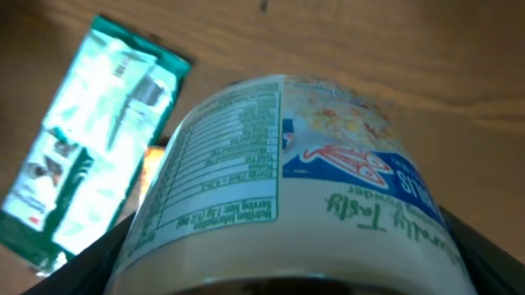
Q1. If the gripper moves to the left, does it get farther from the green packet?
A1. Nope

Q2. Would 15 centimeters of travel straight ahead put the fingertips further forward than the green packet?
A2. Nope

